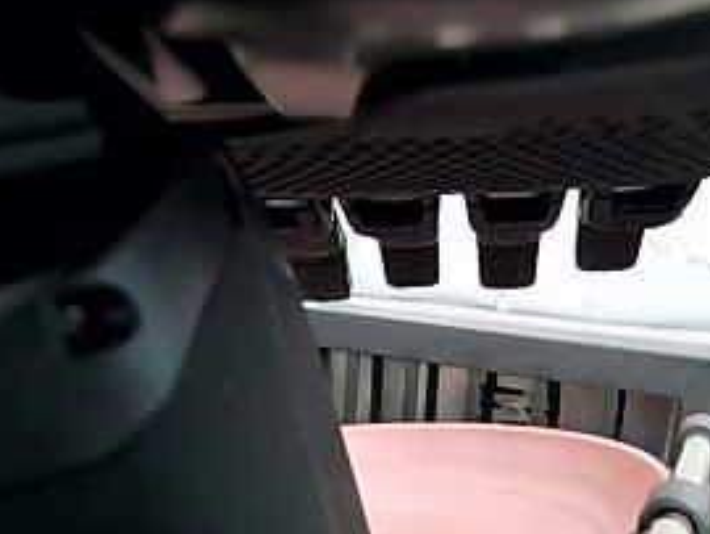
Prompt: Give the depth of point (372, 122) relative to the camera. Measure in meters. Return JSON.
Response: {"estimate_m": 0.067}

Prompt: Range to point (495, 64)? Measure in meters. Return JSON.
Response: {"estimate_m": 0.059}

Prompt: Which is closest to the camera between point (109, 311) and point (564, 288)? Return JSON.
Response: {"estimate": "point (109, 311)"}

